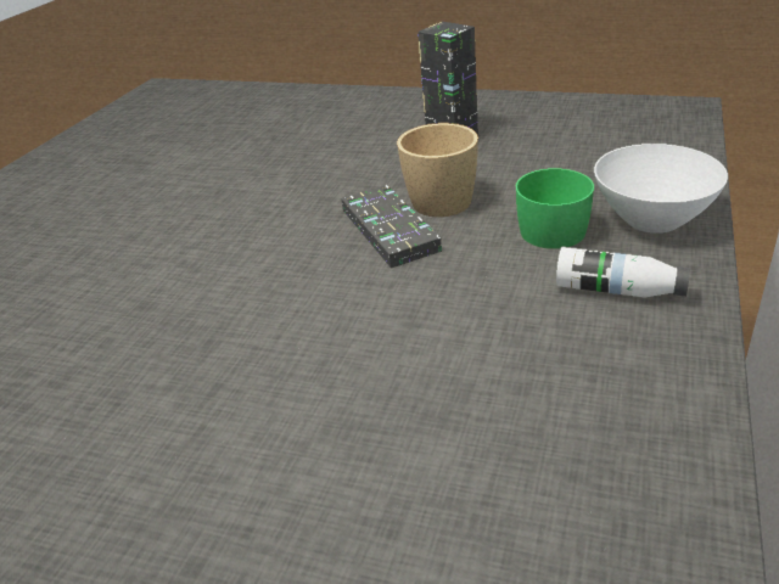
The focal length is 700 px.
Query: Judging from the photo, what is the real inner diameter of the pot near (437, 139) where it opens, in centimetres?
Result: 9.5
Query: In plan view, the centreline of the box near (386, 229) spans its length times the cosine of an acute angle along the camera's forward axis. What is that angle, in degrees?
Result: 19
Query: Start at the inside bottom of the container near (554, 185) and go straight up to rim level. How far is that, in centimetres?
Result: 5.6
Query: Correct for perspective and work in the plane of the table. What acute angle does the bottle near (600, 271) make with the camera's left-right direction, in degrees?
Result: 21
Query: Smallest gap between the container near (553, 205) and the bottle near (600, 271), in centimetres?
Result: 4.5
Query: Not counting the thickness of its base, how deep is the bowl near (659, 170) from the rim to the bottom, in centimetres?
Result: 5.9
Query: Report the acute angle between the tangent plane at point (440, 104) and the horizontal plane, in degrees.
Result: 90
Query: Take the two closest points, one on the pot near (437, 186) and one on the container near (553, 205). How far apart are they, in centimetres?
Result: 6.9
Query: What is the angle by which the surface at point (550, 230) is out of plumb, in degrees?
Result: 6
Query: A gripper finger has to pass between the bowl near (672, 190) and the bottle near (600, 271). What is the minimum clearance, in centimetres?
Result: 7.2
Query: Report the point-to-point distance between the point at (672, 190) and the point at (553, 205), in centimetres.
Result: 19.7
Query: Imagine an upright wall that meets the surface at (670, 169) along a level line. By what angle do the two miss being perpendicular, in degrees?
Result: 58
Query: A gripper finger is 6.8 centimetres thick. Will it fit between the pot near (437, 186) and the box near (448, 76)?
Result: yes
